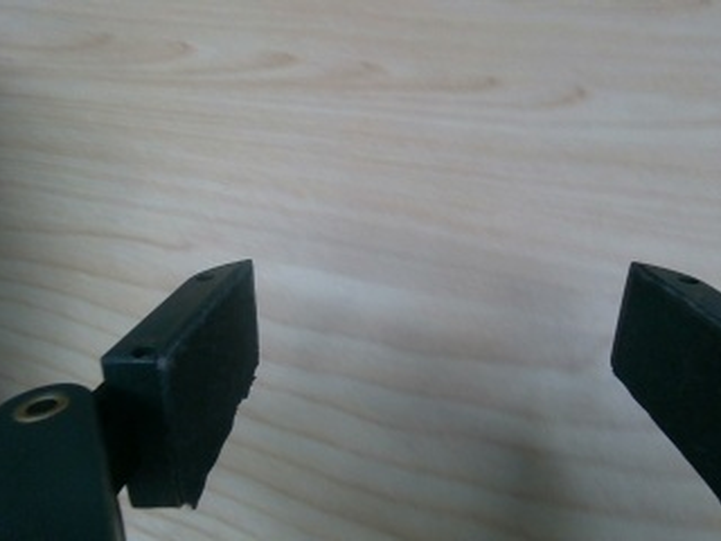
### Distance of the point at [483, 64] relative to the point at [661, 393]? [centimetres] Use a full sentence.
distance from the point at [661, 393] to the point at [483, 64] is roughly 15.1 cm

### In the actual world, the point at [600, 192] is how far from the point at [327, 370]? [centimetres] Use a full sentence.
Measured point to point, the point at [600, 192] and the point at [327, 370] are 10.5 cm apart.

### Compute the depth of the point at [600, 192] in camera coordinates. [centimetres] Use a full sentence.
The range from the camera to the point at [600, 192] is 15.7 cm.

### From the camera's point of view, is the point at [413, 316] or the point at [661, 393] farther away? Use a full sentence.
Ranking the point at [661, 393] and the point at [413, 316] by depth, the farther comes out as the point at [413, 316].

